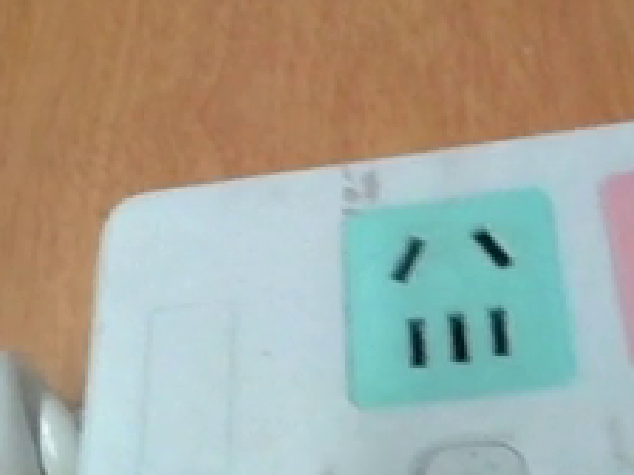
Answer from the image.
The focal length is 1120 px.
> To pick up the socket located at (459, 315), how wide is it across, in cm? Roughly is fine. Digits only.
3
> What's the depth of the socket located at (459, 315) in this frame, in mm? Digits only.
171
